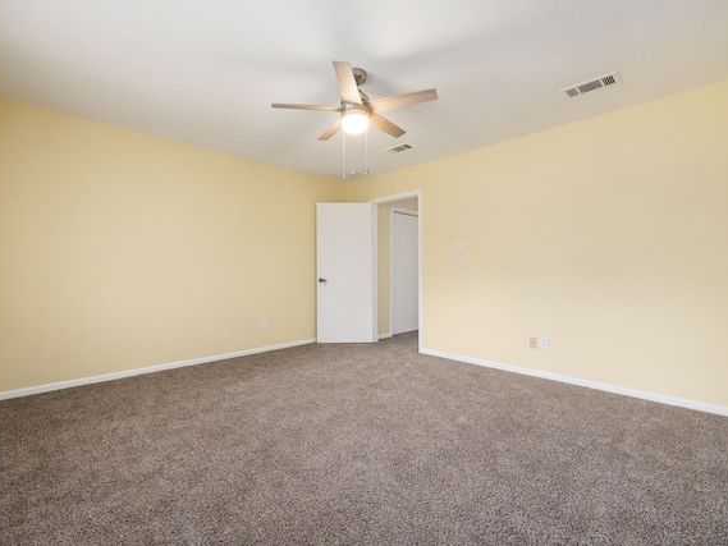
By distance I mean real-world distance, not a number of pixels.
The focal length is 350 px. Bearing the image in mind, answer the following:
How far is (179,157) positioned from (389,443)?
3.53m

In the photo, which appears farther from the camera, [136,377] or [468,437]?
[136,377]

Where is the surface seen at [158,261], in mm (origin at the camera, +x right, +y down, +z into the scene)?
(-2159, -121, 3583)

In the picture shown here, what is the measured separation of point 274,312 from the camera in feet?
15.1

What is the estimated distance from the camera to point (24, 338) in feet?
9.35

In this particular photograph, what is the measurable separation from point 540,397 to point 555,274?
1.19m

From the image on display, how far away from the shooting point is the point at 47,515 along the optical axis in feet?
4.79

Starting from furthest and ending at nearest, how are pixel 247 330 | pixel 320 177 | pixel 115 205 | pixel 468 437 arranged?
1. pixel 320 177
2. pixel 247 330
3. pixel 115 205
4. pixel 468 437

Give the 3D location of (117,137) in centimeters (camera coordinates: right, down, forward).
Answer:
(-239, -131, 330)

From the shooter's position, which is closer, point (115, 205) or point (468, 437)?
point (468, 437)

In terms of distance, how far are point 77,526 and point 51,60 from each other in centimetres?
274

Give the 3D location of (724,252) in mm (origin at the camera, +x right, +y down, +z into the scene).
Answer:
(2632, -150, 2593)

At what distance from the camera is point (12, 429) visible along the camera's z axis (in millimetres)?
2245

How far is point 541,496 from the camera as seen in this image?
1642mm

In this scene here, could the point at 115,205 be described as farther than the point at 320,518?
Yes

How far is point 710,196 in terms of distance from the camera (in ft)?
8.67

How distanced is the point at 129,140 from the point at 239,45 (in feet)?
6.61

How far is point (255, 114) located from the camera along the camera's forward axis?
9.94 feet

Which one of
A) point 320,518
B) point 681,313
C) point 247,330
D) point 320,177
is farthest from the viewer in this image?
point 320,177

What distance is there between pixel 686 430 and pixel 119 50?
4421 millimetres

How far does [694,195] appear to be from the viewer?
8.87 feet

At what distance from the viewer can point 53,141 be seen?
2.97 m

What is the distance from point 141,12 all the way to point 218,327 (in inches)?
121
